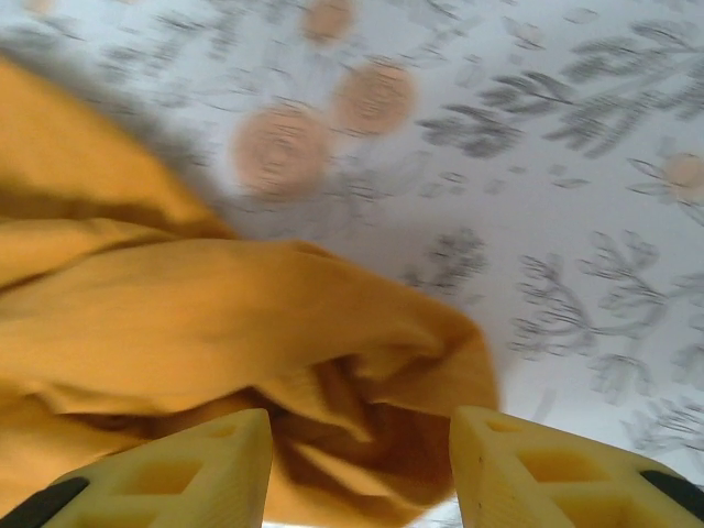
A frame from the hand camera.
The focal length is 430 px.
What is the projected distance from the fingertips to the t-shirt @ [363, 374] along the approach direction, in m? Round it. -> about 0.04 metres
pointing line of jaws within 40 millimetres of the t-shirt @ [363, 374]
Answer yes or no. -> yes
